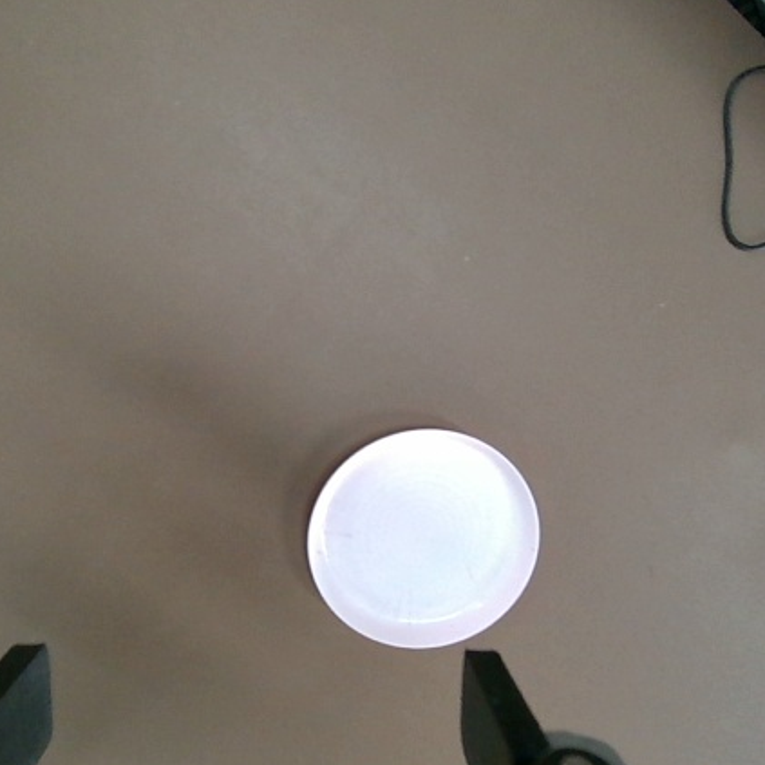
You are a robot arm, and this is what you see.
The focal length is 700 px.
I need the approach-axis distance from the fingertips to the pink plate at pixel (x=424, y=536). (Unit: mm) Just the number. 398
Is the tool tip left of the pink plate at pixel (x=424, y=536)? yes
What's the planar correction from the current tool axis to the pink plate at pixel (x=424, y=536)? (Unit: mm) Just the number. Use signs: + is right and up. (107, -88)
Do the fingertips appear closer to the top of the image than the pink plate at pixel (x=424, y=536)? no
